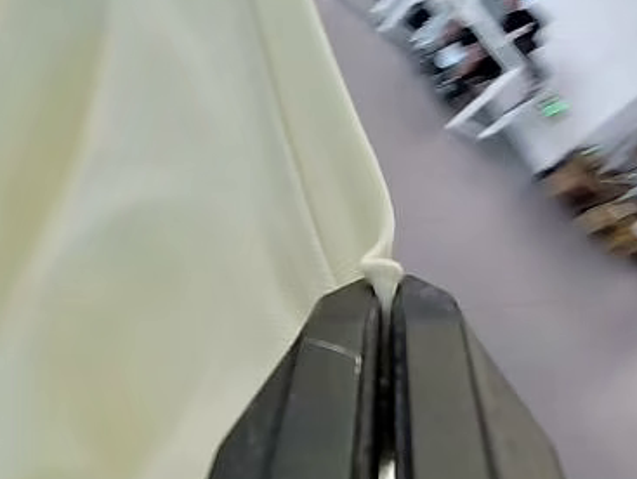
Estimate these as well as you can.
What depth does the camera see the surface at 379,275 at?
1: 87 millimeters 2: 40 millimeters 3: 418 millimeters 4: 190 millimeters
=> 1: 87 millimeters
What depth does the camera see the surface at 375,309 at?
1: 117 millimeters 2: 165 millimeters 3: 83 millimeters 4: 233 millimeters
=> 3: 83 millimeters
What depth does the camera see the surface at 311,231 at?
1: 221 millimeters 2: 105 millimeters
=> 2: 105 millimeters
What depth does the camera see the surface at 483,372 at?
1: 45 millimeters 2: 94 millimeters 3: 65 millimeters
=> 3: 65 millimeters
